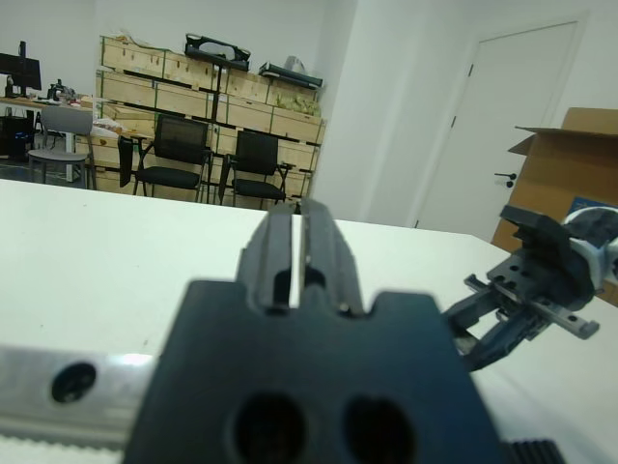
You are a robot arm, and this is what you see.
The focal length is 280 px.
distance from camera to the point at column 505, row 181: 2.5 metres
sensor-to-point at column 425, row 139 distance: 3.2 metres
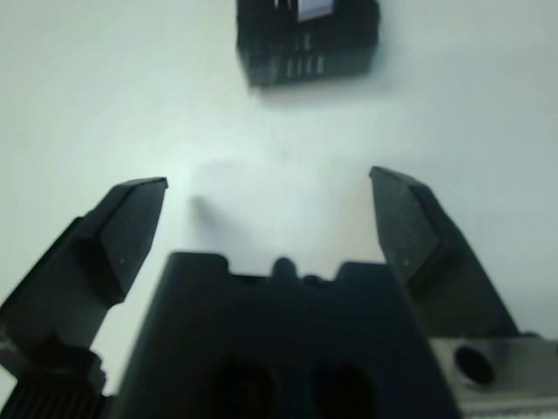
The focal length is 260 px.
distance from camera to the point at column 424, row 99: 0.1 metres
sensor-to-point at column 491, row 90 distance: 0.1 metres
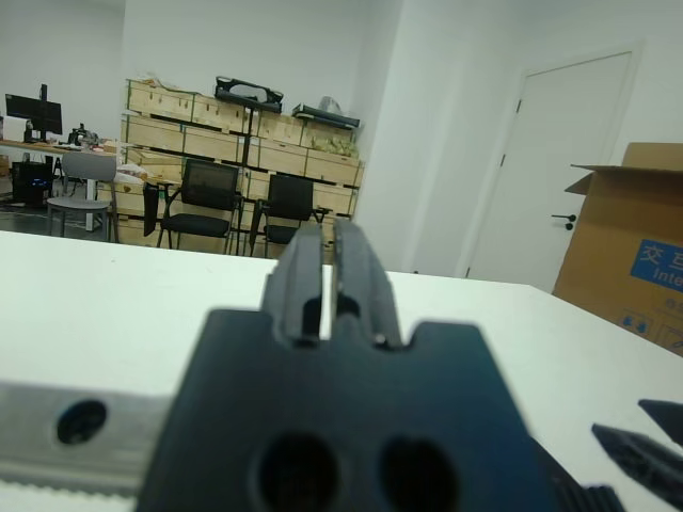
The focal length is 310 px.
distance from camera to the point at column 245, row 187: 2.8 metres
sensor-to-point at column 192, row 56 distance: 3.1 metres
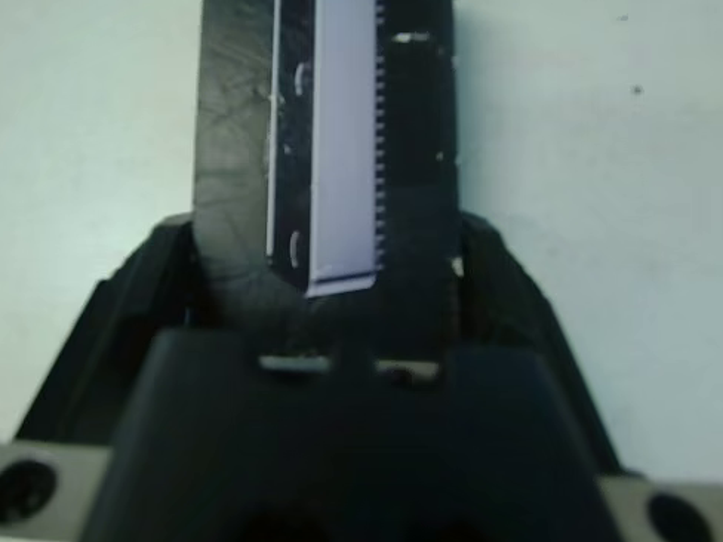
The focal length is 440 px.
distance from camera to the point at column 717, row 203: 0.1 metres
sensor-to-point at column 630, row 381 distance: 0.1 metres
